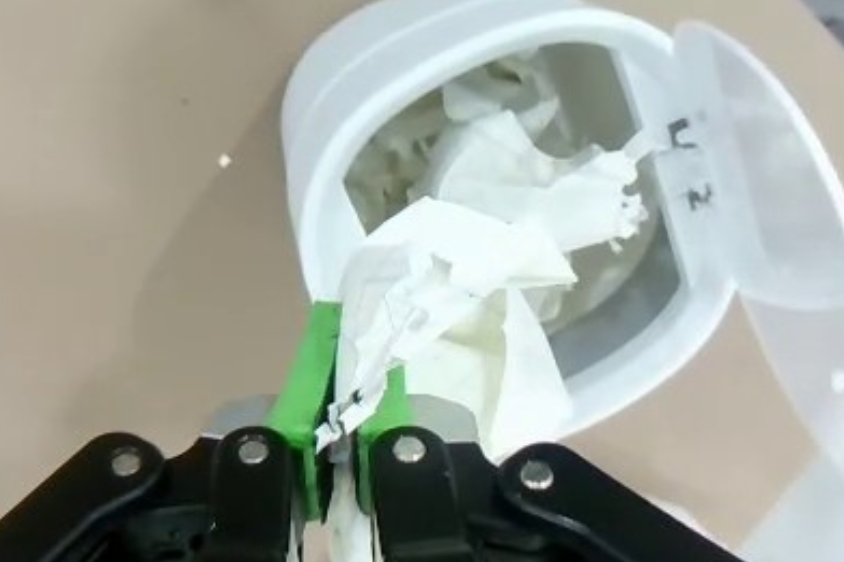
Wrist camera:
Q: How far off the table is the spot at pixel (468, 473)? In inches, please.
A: It's 9.7 inches up.
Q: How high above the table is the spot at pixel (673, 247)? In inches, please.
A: It's 4.8 inches up.
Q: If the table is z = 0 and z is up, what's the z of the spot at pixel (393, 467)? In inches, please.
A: It's 9.7 inches up.
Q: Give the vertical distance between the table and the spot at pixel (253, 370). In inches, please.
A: Its height is 0.0 inches.
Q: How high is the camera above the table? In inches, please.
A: The camera is at 12.9 inches.
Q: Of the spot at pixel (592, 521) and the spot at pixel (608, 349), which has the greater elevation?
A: The spot at pixel (592, 521) is higher.
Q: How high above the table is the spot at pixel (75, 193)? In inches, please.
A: It's 0.0 inches up.
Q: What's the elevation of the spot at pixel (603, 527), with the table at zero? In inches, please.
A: Its height is 10.3 inches.
